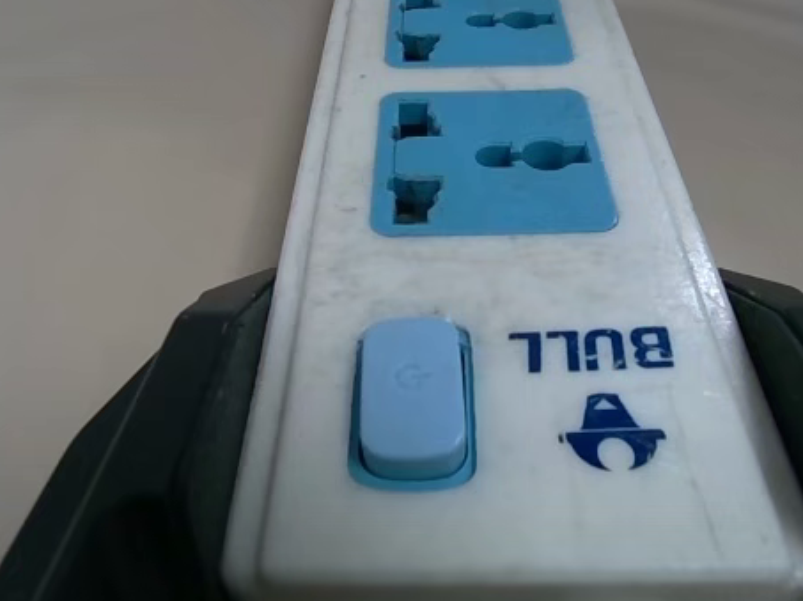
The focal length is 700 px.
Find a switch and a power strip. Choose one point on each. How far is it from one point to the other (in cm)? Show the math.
Switch: at (410, 385), depth ~ 7.0 cm
Power strip: at (513, 442), depth ~ 7.0 cm
Offset in the image plane ~ 1.2 cm
Depth offset = 7.0 - 7.0 = 0.0 cm
Distance = sqrt(offset in the image plane**2 + depth offset**2) = sqrt(1.2**2 + 0.0**2) = 1.2 cm
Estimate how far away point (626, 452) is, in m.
0.069
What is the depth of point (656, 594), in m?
0.062
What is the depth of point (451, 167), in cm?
10.0
